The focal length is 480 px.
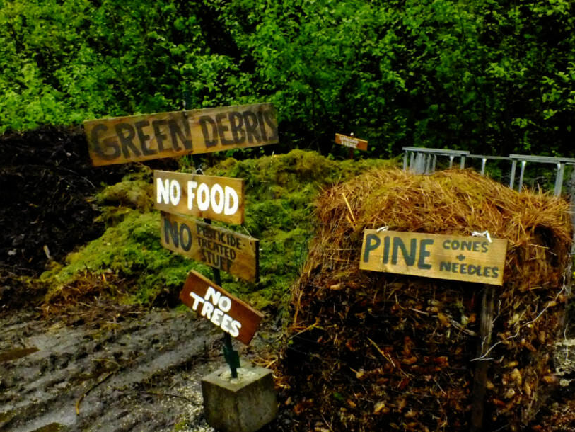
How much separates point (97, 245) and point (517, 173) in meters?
8.20

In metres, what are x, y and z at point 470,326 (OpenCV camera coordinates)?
(1.00, 0.61, 2.61)

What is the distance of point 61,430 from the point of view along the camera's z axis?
11.1 feet

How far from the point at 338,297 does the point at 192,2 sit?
1033 centimetres

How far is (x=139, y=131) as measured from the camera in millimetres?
2908

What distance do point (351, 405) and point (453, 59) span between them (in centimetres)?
771

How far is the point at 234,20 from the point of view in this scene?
10187 mm

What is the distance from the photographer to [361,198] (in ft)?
9.88

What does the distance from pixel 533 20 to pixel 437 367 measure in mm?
8385

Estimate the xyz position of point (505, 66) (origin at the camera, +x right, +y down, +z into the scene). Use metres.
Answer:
(3.90, -2.68, 8.54)

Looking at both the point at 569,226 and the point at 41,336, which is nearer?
the point at 569,226

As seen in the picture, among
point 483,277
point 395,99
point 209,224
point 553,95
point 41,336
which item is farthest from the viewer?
point 395,99

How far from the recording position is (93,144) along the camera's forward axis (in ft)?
9.21

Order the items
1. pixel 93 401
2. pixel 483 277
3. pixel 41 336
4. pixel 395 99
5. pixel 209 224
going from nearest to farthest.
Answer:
1. pixel 483 277
2. pixel 209 224
3. pixel 93 401
4. pixel 41 336
5. pixel 395 99

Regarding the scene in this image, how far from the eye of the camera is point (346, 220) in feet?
9.62

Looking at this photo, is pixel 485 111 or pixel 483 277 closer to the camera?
pixel 483 277

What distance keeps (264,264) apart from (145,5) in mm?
8166

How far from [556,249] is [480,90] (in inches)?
281

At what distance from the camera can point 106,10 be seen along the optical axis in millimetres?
10950

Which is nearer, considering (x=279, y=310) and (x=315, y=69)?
(x=279, y=310)

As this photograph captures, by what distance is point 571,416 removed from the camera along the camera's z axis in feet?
10.8

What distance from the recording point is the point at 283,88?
959cm

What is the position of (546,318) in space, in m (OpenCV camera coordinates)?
(1.59, 0.63, 2.93)
